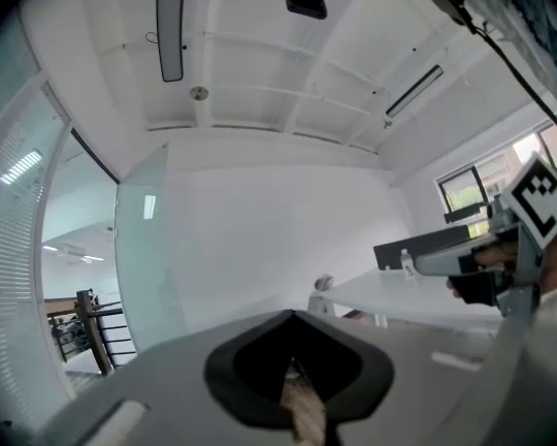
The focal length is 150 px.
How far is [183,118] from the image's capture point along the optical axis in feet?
6.57

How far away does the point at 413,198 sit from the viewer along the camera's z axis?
286.5cm

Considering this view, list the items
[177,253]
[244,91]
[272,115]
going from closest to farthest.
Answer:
[177,253], [244,91], [272,115]

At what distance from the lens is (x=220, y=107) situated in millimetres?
2012

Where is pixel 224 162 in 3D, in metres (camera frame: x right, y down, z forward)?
(-0.762, -0.855, 2.064)

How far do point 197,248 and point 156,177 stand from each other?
805 millimetres

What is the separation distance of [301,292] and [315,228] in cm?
83.9

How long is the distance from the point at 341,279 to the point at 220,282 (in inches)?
60.76

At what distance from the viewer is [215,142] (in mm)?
2113

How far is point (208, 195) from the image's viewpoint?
1.70m

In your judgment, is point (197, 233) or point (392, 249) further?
point (197, 233)

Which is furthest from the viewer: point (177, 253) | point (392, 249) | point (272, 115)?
point (272, 115)

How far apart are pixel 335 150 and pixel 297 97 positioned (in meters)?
1.44

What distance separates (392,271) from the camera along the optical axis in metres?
1.02

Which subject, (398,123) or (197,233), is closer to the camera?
(197,233)

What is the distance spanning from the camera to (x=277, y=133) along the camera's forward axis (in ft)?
8.07

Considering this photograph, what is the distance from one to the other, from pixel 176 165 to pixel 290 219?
167.1 cm

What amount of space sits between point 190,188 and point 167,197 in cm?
27.9

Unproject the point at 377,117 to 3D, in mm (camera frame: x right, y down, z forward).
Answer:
(1866, -2075, 2362)

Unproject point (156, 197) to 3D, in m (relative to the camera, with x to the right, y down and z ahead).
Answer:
(-0.894, -0.195, 0.971)

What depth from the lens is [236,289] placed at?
150.9cm

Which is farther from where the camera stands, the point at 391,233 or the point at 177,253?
the point at 391,233

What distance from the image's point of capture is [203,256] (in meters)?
1.50
